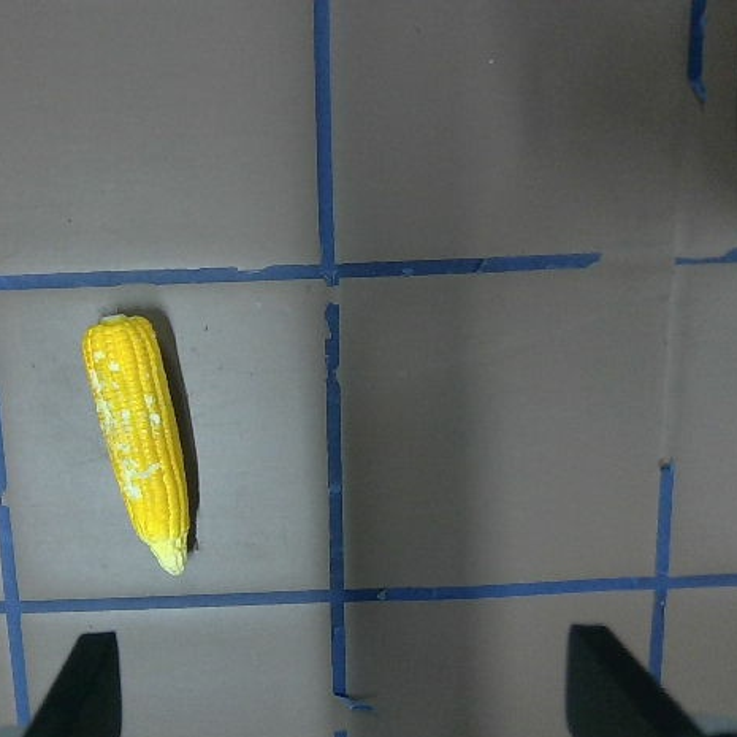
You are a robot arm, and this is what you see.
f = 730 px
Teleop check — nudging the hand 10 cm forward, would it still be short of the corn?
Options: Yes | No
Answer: Yes
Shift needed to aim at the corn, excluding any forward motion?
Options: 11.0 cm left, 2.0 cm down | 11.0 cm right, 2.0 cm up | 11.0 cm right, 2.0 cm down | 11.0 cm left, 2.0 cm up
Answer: 11.0 cm left, 2.0 cm up
